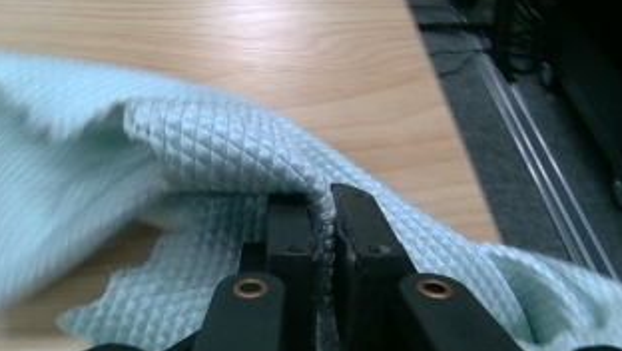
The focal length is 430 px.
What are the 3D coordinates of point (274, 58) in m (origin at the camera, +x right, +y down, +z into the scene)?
(-0.016, -0.049, 0.186)

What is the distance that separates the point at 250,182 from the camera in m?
0.096

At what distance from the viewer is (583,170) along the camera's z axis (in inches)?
45.16

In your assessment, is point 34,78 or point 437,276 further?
point 34,78

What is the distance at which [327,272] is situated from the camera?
3.60 inches

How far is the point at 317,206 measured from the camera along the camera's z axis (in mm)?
95

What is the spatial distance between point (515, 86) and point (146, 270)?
4.520ft

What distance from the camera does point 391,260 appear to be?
2.96 inches

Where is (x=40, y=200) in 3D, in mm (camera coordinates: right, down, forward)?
(-69, 6, 105)

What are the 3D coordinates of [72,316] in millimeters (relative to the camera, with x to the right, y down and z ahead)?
(-56, 33, 96)

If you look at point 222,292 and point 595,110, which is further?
point 595,110

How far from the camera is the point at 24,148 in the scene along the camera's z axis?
11.5 centimetres

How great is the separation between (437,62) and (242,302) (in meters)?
1.343

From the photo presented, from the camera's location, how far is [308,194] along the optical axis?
9.5 centimetres

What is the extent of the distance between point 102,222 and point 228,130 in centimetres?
3.7

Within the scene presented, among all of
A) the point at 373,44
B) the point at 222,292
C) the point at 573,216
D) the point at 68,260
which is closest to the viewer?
the point at 222,292

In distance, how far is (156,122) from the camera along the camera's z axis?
95 millimetres

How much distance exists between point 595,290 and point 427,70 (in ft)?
0.376

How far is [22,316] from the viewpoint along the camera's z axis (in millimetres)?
110

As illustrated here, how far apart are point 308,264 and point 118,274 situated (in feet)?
0.163

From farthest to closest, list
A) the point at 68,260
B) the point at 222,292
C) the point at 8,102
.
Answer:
the point at 8,102 > the point at 68,260 > the point at 222,292

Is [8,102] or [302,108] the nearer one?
[8,102]

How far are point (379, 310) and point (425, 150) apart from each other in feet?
0.338
